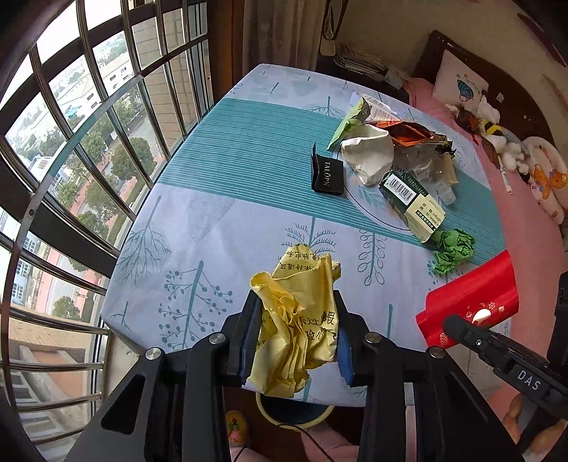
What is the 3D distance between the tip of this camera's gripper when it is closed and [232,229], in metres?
0.133

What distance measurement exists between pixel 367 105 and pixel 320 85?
0.644 feet

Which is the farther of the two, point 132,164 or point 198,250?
point 132,164

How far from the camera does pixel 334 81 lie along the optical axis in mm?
417

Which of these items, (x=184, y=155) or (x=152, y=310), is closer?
(x=152, y=310)

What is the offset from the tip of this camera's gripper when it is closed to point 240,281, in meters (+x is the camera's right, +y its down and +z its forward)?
(-0.053, 0.004, 0.083)

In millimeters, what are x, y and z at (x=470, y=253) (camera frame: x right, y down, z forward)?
(240, 15, 223)

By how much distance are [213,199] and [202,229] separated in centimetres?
4.0

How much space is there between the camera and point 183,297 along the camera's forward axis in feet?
0.648

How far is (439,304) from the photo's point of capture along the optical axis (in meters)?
0.134

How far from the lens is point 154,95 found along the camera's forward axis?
0.431 metres

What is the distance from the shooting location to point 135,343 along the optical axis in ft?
0.552

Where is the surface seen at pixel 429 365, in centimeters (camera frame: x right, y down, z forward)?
(4.8, 4.3, 5.7)

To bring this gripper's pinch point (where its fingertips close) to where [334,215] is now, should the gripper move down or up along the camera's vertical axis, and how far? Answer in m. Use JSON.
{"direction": "up", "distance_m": 0.067}

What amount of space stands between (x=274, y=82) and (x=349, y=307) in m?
0.454

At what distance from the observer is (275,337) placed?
0.311 feet

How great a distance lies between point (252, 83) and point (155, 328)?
470 millimetres

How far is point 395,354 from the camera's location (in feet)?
0.199

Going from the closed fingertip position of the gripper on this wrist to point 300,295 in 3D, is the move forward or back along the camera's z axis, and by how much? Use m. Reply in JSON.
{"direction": "back", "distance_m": 0.035}

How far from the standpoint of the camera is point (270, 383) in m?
0.086

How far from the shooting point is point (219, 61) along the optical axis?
572 millimetres

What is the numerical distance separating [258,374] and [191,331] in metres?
0.129

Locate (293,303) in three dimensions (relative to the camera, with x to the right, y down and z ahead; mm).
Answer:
(0, 27, 94)

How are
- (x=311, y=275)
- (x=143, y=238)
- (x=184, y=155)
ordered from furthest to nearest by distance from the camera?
1. (x=184, y=155)
2. (x=143, y=238)
3. (x=311, y=275)

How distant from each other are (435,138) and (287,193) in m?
0.243

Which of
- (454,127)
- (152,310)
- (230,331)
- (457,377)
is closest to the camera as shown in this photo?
(457,377)

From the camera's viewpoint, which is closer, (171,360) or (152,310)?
(171,360)
